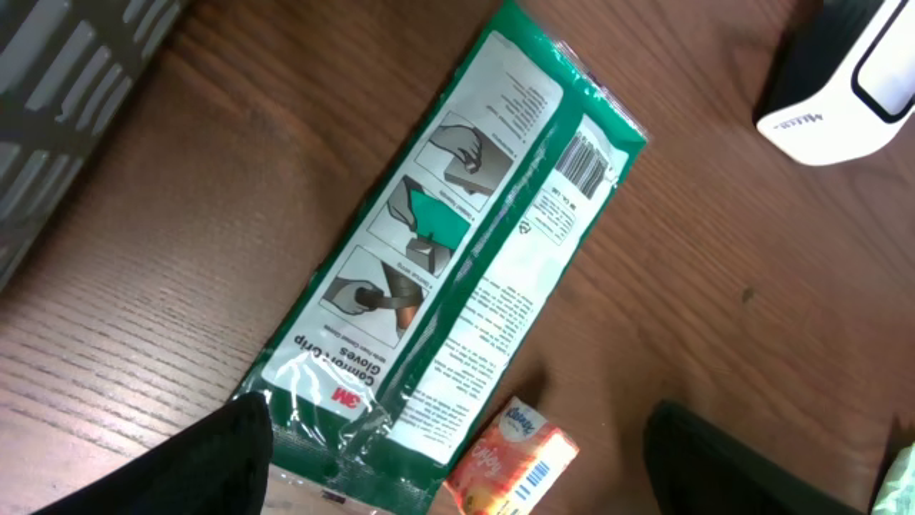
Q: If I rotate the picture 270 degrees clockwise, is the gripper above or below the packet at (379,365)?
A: above
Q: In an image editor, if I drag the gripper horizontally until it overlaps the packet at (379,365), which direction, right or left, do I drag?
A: left
